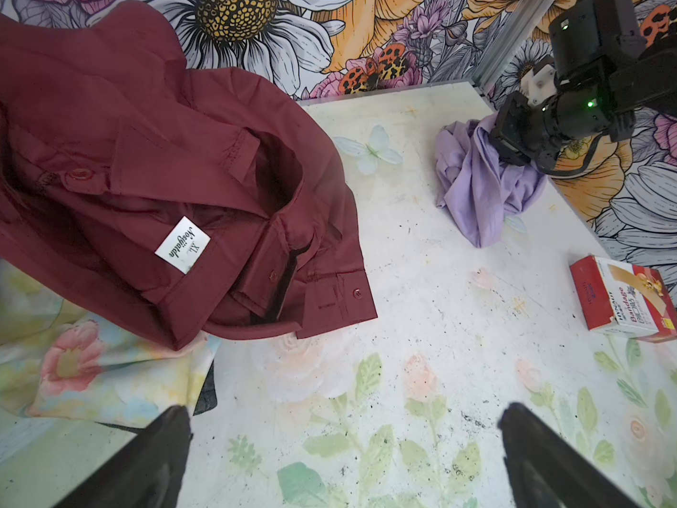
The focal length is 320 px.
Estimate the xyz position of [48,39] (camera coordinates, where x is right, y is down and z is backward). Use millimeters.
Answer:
(-213, -148, -237)

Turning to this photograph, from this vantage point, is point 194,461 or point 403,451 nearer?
point 194,461

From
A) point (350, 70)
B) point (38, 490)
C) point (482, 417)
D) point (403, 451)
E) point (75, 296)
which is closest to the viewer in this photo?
point (75, 296)

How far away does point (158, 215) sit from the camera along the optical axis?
231 mm

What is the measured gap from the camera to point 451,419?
37.0 centimetres

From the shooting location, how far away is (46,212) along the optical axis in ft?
0.77

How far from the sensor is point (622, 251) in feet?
2.02

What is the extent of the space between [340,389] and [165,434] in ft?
0.95

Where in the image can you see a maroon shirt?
(124,164)

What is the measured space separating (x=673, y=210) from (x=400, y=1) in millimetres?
565

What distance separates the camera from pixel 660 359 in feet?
1.60

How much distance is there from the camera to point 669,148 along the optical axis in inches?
20.15

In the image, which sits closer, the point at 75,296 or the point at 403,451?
the point at 75,296

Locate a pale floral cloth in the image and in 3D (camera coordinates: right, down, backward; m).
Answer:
(25,353), at (-0.203, 0.060, -0.217)

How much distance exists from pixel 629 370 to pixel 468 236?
0.29 metres

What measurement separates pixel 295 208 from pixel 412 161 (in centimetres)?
31.5

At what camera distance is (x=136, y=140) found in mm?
220

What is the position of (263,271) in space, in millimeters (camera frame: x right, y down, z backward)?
(-65, 13, -280)

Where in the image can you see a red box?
[624,298]

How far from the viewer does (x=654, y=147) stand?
0.53 meters
